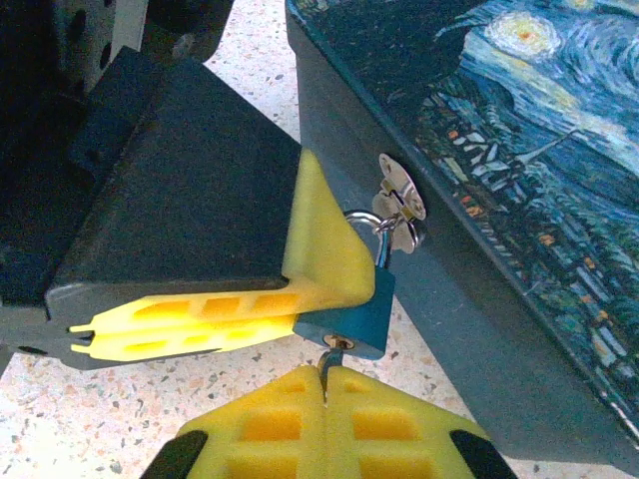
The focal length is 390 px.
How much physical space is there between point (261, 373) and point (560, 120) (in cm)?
12.9

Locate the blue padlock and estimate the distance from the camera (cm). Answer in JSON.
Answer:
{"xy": [351, 317], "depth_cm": 9.9}

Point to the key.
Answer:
[330,356]

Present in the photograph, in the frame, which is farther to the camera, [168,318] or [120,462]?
[120,462]

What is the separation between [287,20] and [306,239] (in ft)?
0.32

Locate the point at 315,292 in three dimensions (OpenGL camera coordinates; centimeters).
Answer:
(-0.1, -1.1, -8.4)

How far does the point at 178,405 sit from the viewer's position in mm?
142

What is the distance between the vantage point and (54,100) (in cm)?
7.1

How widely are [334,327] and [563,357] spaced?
5.0 cm

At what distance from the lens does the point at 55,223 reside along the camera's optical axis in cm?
6.4

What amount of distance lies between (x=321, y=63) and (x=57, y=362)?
14.7cm

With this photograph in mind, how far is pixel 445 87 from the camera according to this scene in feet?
0.37

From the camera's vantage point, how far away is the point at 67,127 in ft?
0.23

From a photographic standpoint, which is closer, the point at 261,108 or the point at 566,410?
the point at 566,410

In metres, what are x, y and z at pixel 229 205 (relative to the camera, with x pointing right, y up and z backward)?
(-0.017, 0.007, -0.072)

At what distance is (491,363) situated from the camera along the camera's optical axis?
110mm

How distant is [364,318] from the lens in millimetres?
101

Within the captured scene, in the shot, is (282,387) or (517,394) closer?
(282,387)

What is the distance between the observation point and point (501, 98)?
111 mm

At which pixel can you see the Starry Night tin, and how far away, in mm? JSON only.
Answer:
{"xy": [519, 130], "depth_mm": 105}
